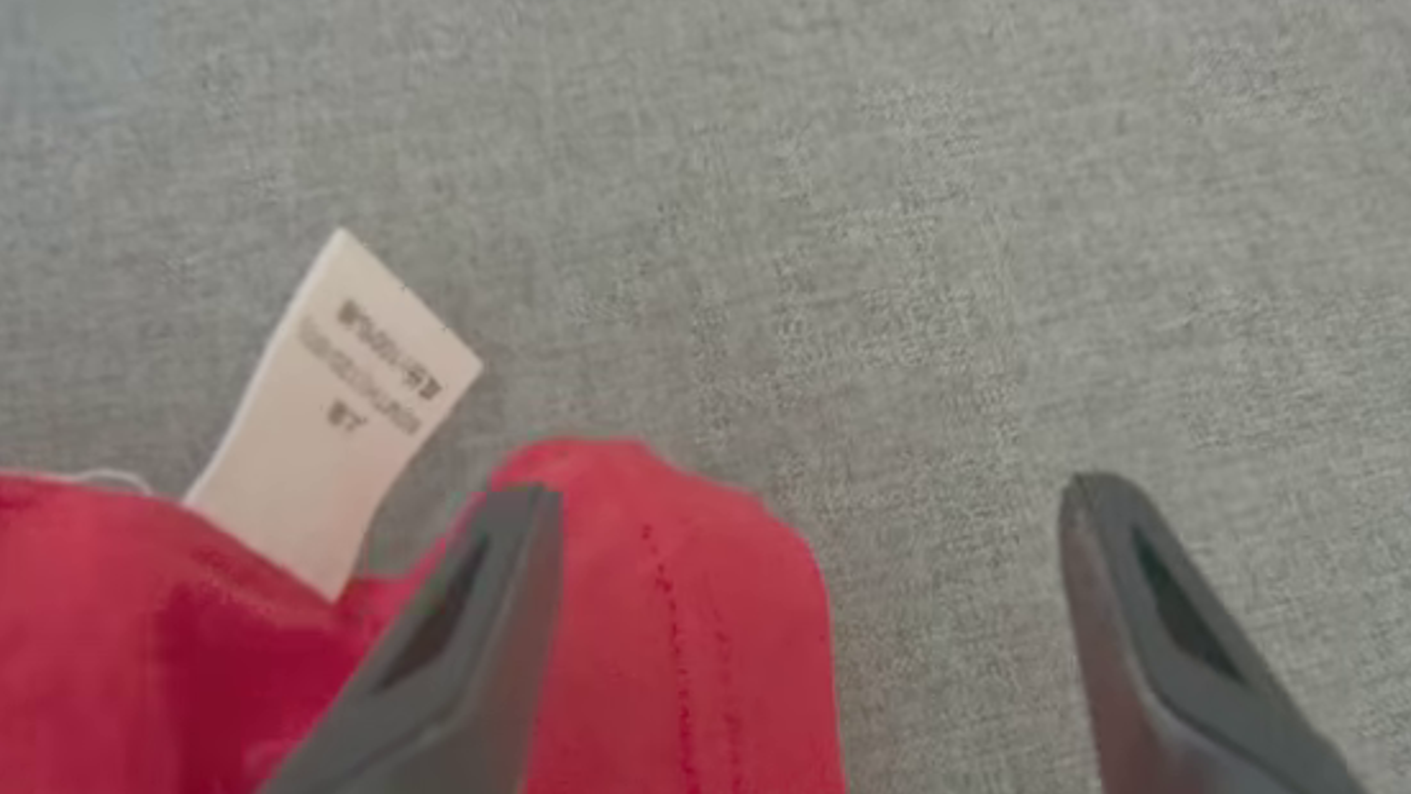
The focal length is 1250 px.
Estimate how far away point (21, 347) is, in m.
0.17
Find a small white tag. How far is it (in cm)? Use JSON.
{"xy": [359, 380], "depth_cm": 16.9}
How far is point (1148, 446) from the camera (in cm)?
17.5
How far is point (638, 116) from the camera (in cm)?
18.8
